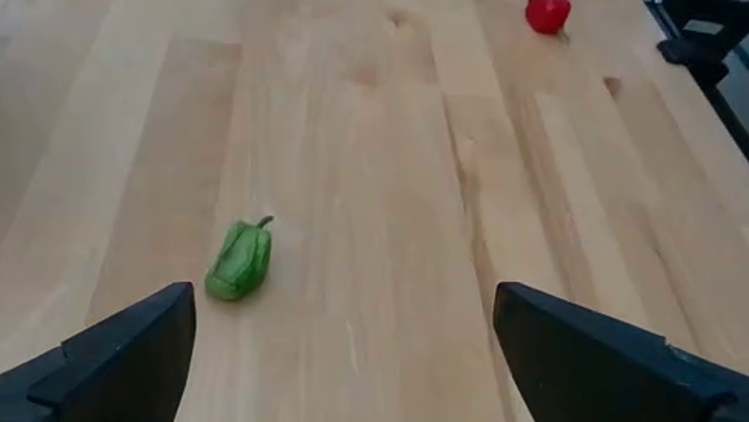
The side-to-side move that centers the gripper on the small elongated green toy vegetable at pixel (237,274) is 4 centimetres to the left.
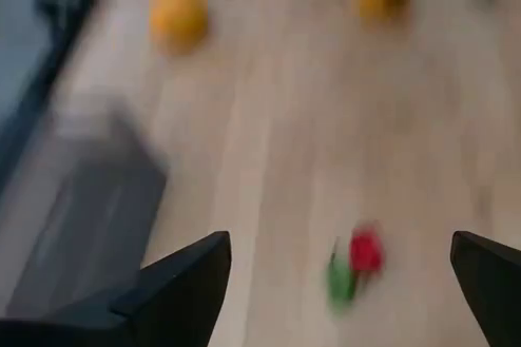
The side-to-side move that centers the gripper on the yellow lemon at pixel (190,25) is 16 centimetres to the left.
